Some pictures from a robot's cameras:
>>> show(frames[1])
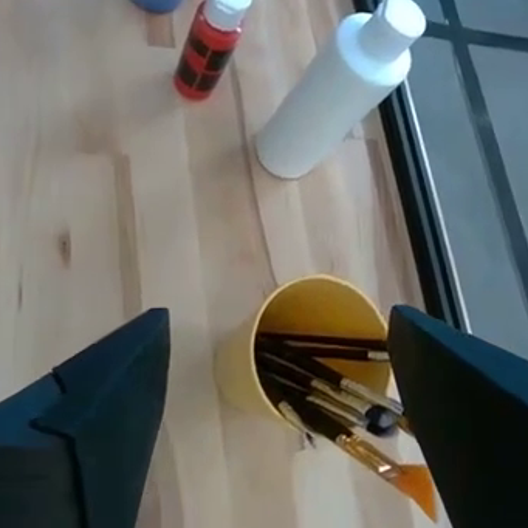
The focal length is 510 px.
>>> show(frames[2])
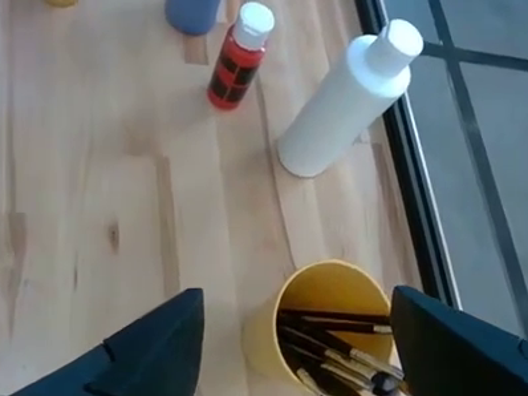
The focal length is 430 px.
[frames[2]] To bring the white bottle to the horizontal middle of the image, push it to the left.
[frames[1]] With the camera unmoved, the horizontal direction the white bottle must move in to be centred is left.
